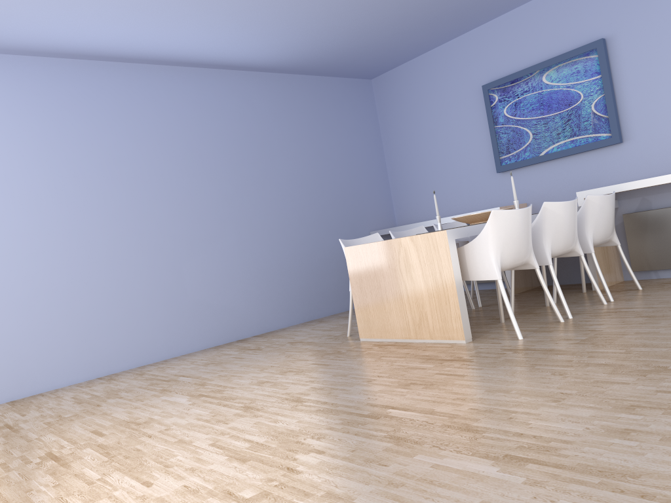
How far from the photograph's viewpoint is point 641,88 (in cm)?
482

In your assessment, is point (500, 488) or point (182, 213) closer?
point (500, 488)

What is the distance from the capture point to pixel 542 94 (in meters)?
5.42

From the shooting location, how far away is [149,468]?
2279 millimetres

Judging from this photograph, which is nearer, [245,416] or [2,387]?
[245,416]

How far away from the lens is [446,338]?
374cm

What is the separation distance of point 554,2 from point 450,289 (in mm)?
3246

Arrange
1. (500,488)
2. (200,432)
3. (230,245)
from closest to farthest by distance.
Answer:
(500,488) < (200,432) < (230,245)

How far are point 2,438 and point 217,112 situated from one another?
358 cm

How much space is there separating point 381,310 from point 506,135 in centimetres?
263

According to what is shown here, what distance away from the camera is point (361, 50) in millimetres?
6014

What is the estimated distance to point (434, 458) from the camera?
1.89m

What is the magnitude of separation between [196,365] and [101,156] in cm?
200

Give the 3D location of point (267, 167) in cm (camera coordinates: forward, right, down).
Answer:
(608, -71, -87)

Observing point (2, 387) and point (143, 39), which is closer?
point (2, 387)

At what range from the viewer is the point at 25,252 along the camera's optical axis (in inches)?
180

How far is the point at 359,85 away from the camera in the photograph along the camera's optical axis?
7040 mm

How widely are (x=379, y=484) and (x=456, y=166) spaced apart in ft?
16.5

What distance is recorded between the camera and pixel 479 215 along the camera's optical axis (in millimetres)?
4466

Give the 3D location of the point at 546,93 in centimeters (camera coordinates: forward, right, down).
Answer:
(539, 196, -147)

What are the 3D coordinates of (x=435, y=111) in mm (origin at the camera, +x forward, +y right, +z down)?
(6492, 1116, -1563)

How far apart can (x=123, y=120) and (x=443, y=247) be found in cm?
319

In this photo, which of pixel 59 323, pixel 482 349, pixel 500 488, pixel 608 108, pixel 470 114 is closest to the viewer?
pixel 500 488
